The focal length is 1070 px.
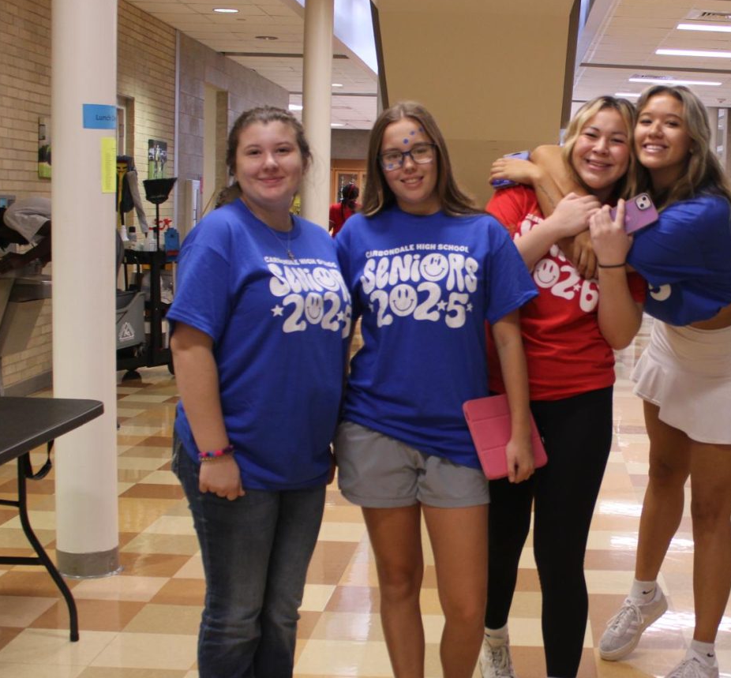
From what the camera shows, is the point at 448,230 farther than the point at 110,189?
No

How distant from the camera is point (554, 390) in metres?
2.45

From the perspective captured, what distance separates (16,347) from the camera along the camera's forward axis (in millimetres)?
6472

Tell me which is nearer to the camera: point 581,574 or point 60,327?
point 581,574

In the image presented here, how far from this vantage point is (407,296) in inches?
90.1

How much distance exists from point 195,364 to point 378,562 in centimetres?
66

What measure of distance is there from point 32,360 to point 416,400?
6.39 m

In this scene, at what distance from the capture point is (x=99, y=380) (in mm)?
3874

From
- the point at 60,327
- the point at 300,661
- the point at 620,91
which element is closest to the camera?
the point at 300,661

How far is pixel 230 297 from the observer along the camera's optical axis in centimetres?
217

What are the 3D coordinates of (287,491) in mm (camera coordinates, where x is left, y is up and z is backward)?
(169, -332, -2326)

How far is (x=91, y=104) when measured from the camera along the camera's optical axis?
148 inches

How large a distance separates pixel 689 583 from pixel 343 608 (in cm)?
128

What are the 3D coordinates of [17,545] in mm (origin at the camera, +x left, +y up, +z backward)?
(1383, -821, -4271)

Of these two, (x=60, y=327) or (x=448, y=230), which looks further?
(x=60, y=327)

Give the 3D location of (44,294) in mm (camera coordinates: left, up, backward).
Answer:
(1873, 257, -6292)

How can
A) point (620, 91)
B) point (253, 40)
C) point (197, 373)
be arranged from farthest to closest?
point (620, 91), point (253, 40), point (197, 373)

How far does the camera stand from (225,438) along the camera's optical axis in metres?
2.20

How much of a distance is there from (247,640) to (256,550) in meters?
0.20

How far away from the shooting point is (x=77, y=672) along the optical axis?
308 centimetres

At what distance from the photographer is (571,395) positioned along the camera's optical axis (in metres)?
2.45

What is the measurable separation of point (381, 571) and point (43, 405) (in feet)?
4.66

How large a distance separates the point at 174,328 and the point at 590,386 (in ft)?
3.14
